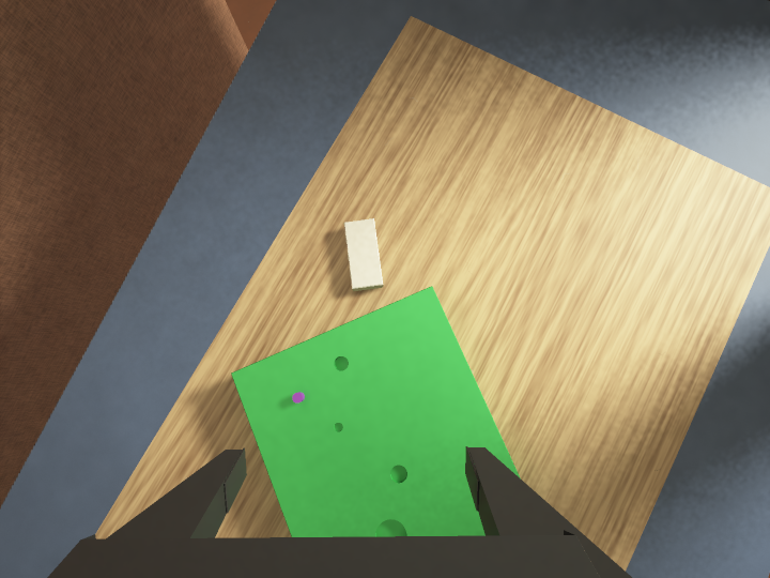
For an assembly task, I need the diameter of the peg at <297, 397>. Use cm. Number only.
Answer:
0.7
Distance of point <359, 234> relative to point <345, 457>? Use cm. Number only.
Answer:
16.2
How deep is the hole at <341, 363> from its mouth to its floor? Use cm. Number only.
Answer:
0.7
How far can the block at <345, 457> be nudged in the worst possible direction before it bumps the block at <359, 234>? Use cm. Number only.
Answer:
1.8
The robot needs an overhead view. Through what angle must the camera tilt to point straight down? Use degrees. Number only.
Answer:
9
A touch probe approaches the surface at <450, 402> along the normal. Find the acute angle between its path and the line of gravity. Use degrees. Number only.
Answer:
0
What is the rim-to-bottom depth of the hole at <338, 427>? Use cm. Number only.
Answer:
0.3
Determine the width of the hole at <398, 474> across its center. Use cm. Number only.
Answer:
1.2
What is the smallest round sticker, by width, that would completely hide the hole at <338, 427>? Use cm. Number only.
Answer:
0.6
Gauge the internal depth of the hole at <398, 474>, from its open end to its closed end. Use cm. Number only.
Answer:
0.5
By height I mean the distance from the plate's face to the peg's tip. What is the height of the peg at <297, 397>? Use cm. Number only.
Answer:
0.8
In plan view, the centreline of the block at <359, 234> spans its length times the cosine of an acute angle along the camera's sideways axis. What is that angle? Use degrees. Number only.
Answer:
82
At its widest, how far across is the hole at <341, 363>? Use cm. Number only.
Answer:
1.0
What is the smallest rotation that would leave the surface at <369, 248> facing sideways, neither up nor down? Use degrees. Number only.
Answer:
90
